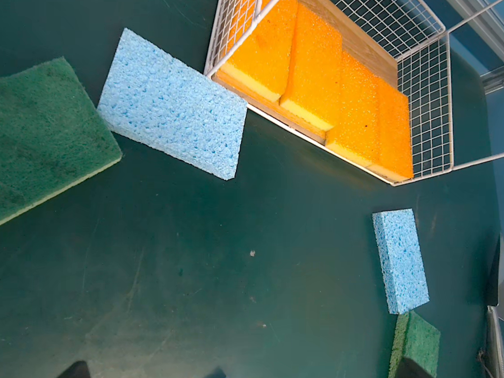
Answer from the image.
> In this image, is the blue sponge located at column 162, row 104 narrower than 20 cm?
yes
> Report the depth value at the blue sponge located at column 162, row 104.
23.8 cm, roughly.
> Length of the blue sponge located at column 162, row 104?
around 11.5 cm
